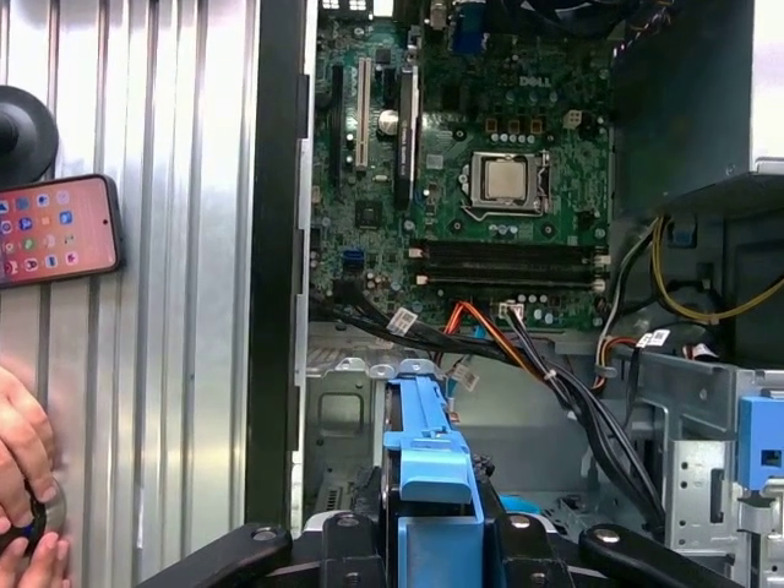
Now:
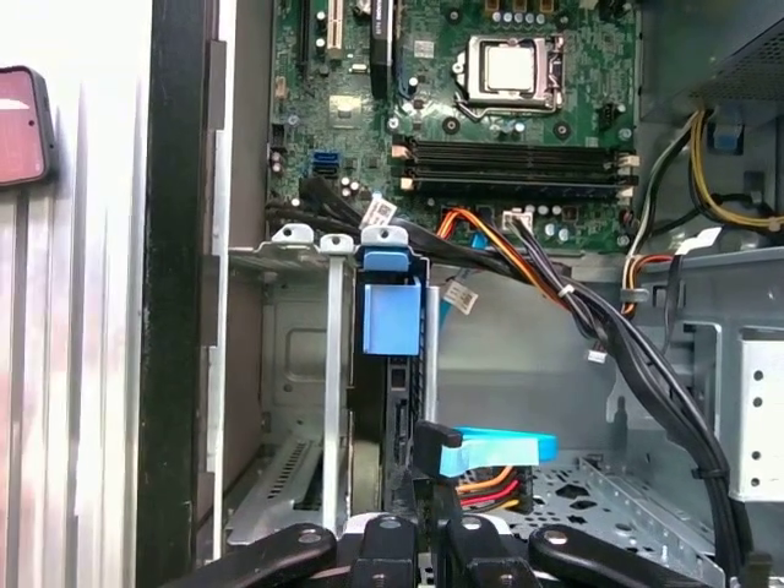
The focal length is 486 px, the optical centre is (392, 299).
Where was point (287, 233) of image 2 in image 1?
[346, 363]
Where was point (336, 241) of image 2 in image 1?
[381, 370]
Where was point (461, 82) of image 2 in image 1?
[465, 190]
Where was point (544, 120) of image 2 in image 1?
[533, 221]
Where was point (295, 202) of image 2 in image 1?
[329, 294]
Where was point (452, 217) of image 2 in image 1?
[459, 311]
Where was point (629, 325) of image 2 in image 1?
[598, 403]
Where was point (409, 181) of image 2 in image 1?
[424, 278]
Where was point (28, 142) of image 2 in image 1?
[103, 238]
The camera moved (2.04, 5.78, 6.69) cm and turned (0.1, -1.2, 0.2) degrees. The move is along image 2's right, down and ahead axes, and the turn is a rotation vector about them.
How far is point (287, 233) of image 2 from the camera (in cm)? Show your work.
Same point in image 1: (346, 363)
Lens distortion: small
Corrected for the turn = (346, 363) rotated by (-0.1, 1.2, -0.2) degrees = (356, 364)
Shift in y = 364 - 233 = 131 px
Pixels from centre = 364 - 299 = 65 px
Depth = (focal length * move down - pixels from centre * move ahead) / shift = (486 * 5.78 - 65 * 6.69) / 131 = (2809.08 - 434.85) / 131 = 2374.23 / 131 = 18.1 cm
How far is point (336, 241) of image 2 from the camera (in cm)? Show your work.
Same point in image 1: (381, 370)
Lens distortion: small
Corrected for the turn = (381, 370) rotated by (-0.1, 1.2, -0.2) degrees = (391, 371)
Shift in y = 371 - 241 = 130 px
Pixels from centre = 371 - 299 = 72 px
Depth = (focal length * move down - pixels from centre * move ahead) / shift = (486 * 5.78 - 72 * 6.69) / 130 = (2809.08 - 481.68) / 130 = 2327.4 / 130 = 17.9 cm
